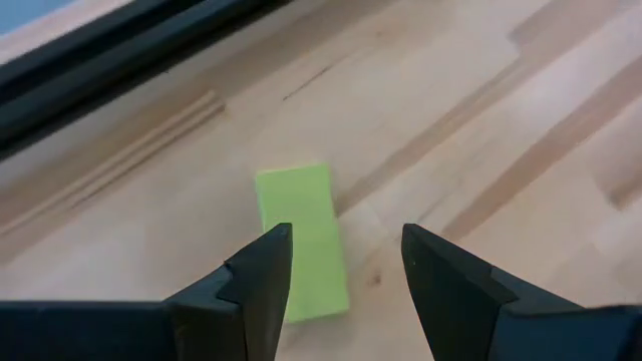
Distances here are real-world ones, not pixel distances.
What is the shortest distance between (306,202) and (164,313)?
103 millimetres

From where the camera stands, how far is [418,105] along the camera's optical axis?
160 millimetres

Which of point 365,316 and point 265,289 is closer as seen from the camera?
point 265,289

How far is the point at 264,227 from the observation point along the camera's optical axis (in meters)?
0.133

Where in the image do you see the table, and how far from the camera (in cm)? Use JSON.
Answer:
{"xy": [482, 119], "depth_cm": 16.5}

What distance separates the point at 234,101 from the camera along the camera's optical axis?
146mm

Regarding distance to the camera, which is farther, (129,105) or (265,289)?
(129,105)

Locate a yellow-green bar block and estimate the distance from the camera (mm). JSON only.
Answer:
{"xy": [300, 241], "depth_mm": 133}

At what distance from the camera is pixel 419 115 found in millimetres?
160

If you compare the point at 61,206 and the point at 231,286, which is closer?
the point at 231,286

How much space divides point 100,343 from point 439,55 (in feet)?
0.575

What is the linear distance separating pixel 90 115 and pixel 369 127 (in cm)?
12.2

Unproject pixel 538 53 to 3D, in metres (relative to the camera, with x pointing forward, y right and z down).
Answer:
(0.175, 0.117, -0.071)

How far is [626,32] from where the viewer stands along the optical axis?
0.608ft

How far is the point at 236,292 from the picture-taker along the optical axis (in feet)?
0.202

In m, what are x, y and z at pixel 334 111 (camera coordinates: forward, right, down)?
(0.153, 0.005, -0.034)

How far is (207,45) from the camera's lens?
146 millimetres

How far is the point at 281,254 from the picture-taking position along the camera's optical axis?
8.5 centimetres

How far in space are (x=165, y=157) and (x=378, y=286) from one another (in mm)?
110
